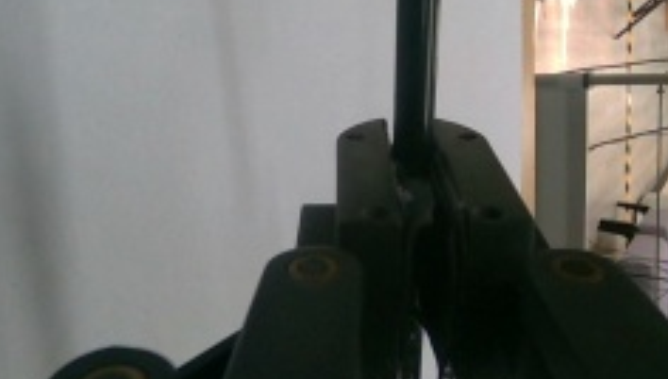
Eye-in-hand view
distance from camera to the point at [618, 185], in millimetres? Around 4190 mm.
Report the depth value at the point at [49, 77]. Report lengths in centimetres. Looks like 12.8 cm.
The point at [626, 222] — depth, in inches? Depth: 165.1 in.
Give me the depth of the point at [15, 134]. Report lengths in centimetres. About 12.4 cm from the camera.
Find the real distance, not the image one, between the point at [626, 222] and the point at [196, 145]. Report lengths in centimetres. About 452.7 cm.
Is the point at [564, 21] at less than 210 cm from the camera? Nope
